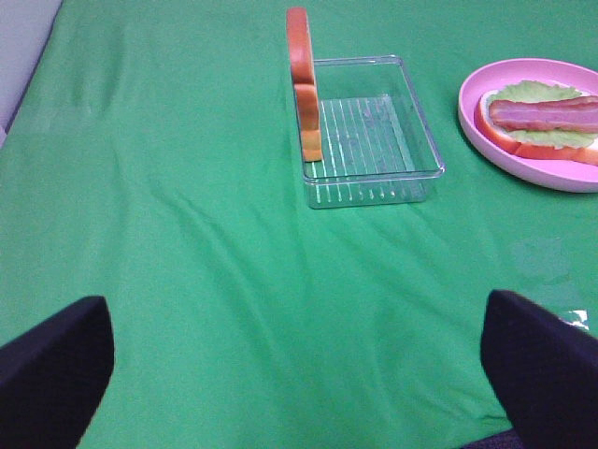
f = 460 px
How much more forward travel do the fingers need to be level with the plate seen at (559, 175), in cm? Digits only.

32.0

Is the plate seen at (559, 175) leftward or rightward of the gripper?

right

